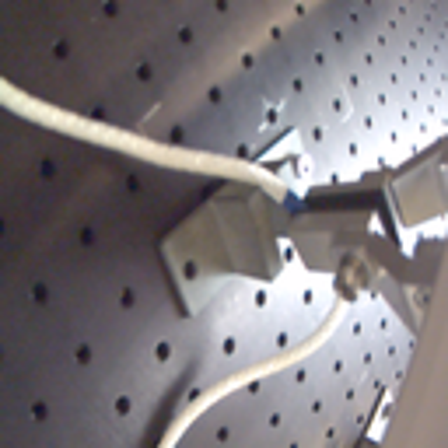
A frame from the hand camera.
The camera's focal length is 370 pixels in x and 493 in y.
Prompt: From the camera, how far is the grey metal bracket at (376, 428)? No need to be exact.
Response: About 25 centimeters.

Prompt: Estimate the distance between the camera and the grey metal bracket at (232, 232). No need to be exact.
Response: About 16 centimeters.

